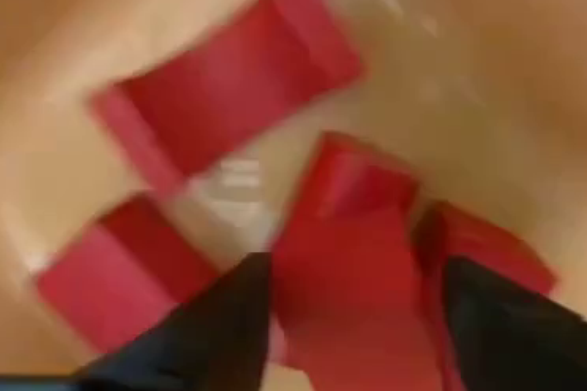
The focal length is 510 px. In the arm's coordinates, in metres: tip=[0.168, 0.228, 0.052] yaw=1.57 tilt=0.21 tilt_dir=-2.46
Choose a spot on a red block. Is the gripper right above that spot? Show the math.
Red block: at (355, 292)
Going straight down, the gripper lands at: (361, 276)
Offset right in the picture ≈ 0.000 m
Offset up in the picture ≈ -0.001 m
Picture right, in the arm's axes = (cos(yaw), sin(yaw)) = (cos(1.57), sin(1.57)) = (0.001, 1.000)
Picture up, in the arm's axes = (-sin(yaw), cos(yaw)) = (-1.000, 0.001)
Move = offset right · picture right + offset up · picture up = 0.000 · (0.001, 1.000) + (-0.001) · (-1.000, 0.001) = (0.001, 0.000) m
Target = tip + move = (0.168, 0.228) + (0.001, 0.000) = (0.169, 0.228) m
Distance to move = √(0.001² + 0.000²) = 0.001 m
Lined up (within 0.02 m)? 0.001 < 0.02, so yes
